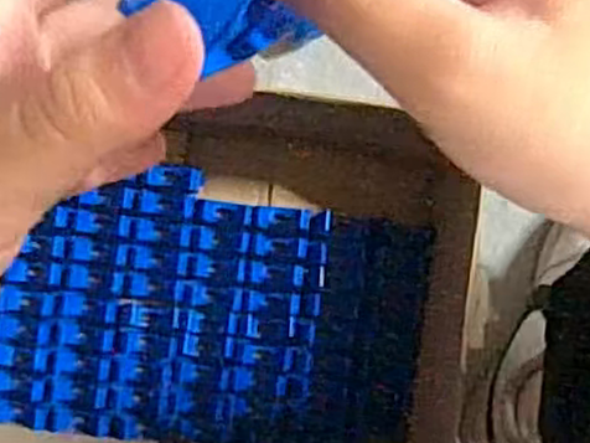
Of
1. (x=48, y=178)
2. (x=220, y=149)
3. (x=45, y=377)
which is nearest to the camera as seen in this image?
(x=48, y=178)

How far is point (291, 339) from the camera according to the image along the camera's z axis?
0.590 metres

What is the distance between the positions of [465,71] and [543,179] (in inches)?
1.02

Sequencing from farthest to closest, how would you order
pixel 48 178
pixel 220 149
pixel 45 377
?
1. pixel 220 149
2. pixel 45 377
3. pixel 48 178

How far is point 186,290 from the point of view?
0.584 m

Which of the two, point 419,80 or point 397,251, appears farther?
point 397,251

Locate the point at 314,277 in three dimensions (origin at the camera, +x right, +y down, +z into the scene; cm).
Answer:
(1.2, 3.7, 59.2)

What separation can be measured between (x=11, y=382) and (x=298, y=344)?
18.9 cm

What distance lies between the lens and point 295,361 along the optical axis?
0.590m

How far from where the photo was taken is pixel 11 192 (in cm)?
14.5

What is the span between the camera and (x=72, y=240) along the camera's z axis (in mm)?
572

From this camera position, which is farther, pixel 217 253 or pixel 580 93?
pixel 217 253

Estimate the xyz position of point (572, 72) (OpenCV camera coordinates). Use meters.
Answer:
(0.047, -0.025, 0.158)

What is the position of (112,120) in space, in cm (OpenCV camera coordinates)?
(-2.8, -1.5, 13.7)

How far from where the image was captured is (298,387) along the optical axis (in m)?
0.588

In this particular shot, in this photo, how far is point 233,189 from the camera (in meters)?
0.621

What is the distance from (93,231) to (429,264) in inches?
8.73

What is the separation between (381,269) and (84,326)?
0.199 metres

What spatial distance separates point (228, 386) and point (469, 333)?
0.548 feet

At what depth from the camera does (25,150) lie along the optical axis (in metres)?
0.141

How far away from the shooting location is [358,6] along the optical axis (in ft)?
0.510

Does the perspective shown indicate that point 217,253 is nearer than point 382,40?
No
